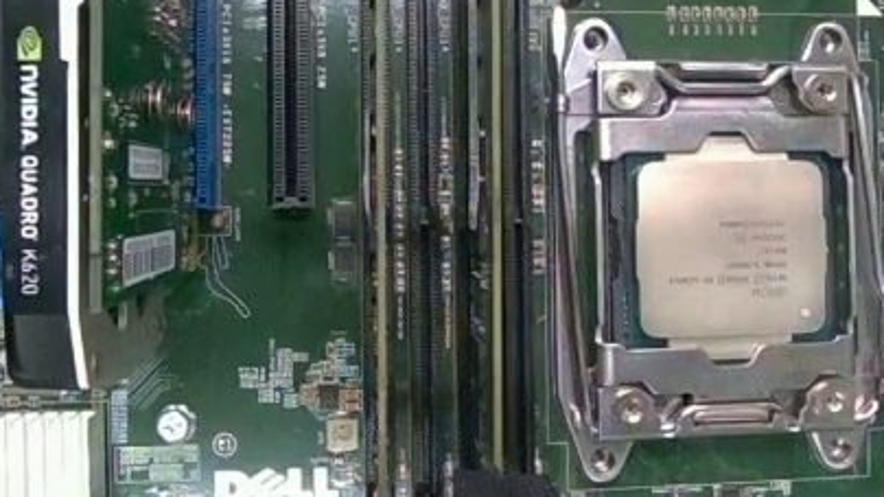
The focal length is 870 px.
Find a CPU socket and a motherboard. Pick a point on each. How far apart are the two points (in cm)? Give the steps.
CPU socket: pixel (720, 292), depth ≈ 19.0 cm
Motherboard: pixel (331, 77), depth ≈ 19.0 cm
Gap in the image plane ≈ 9.7 cm
Depth gap = 19.0 − 19.0 = 0.0 cm
Total distance = √(gap in the image plane² + depth gap²) = √(9.7² + 0.0²) = 9.7 cm
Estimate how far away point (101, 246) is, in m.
0.12
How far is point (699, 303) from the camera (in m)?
0.19
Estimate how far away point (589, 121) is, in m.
0.19
